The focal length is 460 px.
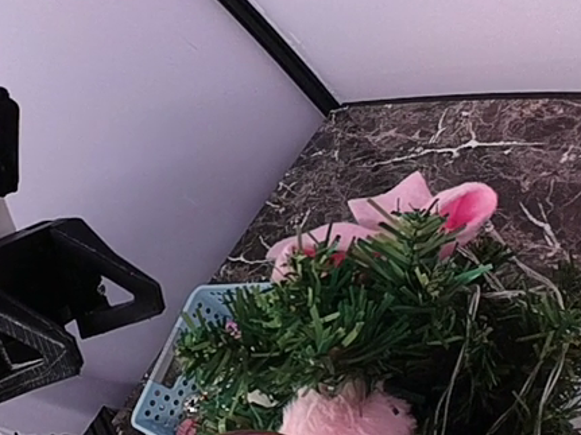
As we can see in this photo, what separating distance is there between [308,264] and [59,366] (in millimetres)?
100

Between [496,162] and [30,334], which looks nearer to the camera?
[30,334]

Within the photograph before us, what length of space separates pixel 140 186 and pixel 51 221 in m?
0.53

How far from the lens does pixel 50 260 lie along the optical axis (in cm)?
21.9

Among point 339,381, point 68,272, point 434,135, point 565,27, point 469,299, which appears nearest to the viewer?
point 339,381

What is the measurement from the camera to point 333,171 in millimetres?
739

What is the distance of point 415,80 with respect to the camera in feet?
2.34

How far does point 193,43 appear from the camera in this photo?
29.90 inches

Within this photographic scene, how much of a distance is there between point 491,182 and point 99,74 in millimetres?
592

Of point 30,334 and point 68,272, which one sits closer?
point 30,334

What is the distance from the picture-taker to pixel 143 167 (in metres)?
0.73

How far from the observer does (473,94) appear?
2.126ft

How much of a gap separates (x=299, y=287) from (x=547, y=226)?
373mm

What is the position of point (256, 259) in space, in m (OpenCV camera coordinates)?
(-0.053, 0.066, 0.723)

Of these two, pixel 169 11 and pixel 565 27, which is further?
pixel 169 11

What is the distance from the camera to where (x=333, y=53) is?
2.577 feet

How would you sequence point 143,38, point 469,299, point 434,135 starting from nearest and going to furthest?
point 469,299 < point 434,135 < point 143,38

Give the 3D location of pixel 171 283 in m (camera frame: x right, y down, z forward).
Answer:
(-0.208, 0.115, 0.785)

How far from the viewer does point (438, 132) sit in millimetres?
625

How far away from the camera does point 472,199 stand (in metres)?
0.18

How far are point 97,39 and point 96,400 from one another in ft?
2.03

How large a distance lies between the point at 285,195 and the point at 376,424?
664 millimetres

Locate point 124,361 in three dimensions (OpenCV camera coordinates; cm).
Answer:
(-28.8, 25.1, 74.2)
